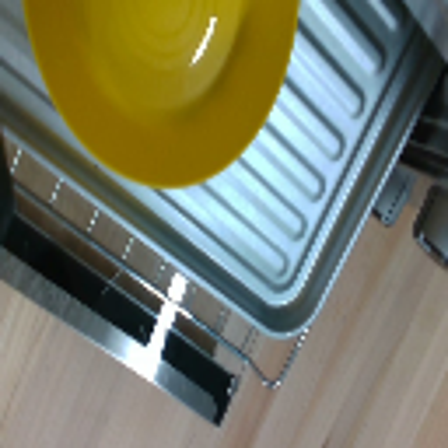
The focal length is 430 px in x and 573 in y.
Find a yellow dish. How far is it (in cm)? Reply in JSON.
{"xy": [162, 78], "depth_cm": 22.9}
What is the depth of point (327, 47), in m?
0.247
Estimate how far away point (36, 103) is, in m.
0.228
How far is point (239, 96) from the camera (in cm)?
21.9
